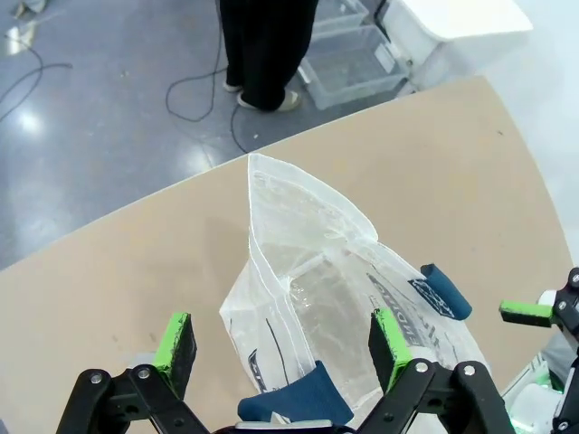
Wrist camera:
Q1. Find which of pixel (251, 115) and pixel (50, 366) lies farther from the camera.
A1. pixel (251, 115)

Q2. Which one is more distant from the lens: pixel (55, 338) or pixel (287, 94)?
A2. pixel (287, 94)

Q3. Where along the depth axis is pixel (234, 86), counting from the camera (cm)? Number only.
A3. 150

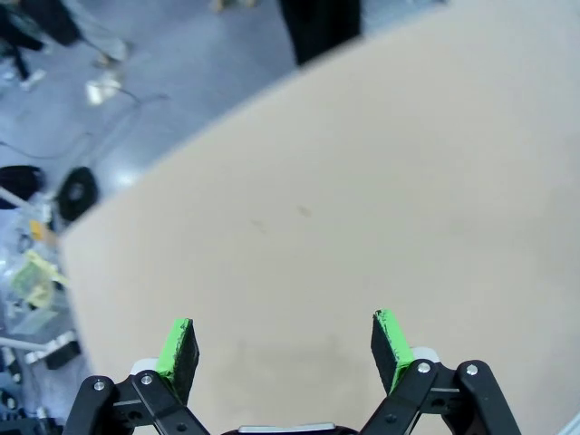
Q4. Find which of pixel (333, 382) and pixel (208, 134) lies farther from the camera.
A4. pixel (208, 134)

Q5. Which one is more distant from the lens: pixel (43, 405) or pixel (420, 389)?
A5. pixel (43, 405)

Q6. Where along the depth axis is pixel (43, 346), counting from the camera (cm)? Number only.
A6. 155

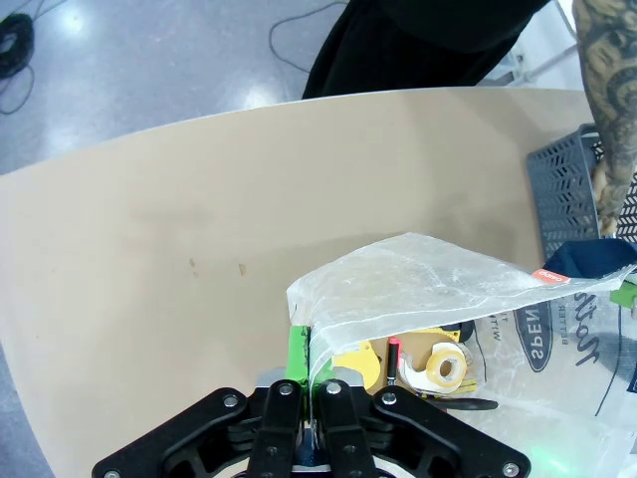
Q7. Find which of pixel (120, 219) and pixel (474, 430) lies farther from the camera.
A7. pixel (120, 219)

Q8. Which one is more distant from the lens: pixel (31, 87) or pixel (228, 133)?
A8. pixel (31, 87)

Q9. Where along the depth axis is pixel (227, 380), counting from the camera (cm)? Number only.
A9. 40

